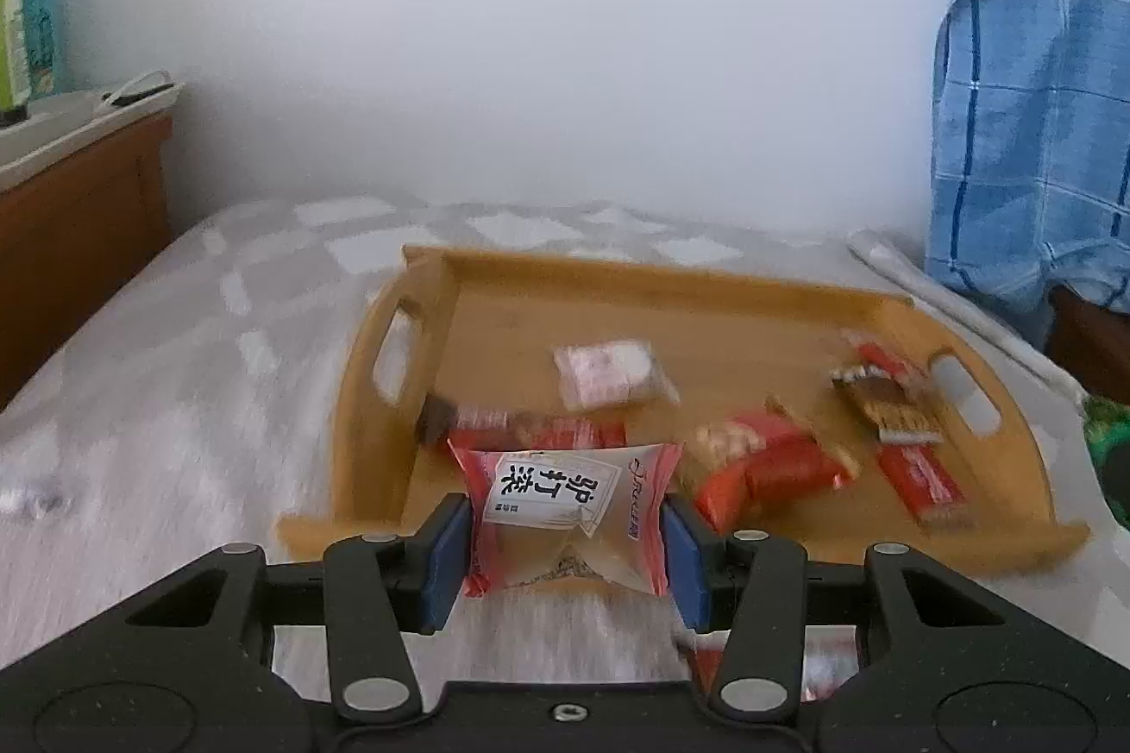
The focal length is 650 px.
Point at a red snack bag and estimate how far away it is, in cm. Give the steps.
Location: (551, 515)
Endpoints: (567, 452), (567, 577)
Size in the image = 577 − 452 = 125 px
Real size ≈ 2.8 cm
Depth = focal length × real size ÷ size in the image = 650 × 2.8 ÷ 125 = 14.6 cm
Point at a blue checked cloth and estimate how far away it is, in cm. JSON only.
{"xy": [1097, 102], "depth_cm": 45.4}
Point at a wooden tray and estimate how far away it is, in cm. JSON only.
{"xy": [733, 340], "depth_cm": 40.3}
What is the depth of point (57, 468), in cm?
26.5
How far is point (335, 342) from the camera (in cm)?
37.5
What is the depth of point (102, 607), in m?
0.204
